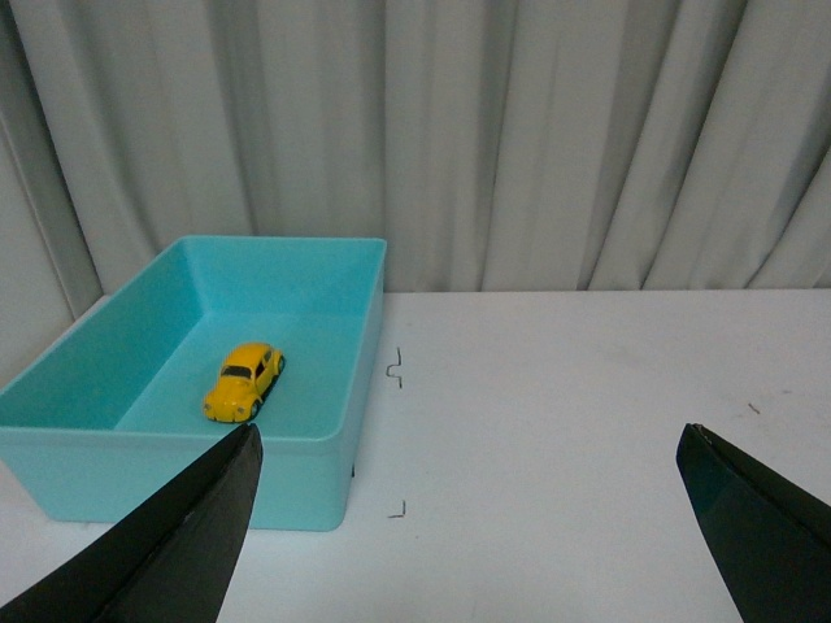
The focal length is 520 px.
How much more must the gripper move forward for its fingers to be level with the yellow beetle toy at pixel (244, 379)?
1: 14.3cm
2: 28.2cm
2

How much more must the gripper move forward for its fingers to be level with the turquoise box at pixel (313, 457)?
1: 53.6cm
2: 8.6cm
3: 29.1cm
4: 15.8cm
4

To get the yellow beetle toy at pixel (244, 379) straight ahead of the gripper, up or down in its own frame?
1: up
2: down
2

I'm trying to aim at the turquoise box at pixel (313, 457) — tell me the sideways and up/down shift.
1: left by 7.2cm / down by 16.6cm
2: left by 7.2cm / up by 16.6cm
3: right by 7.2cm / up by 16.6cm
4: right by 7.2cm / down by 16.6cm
1

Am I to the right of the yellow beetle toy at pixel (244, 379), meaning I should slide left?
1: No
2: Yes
2

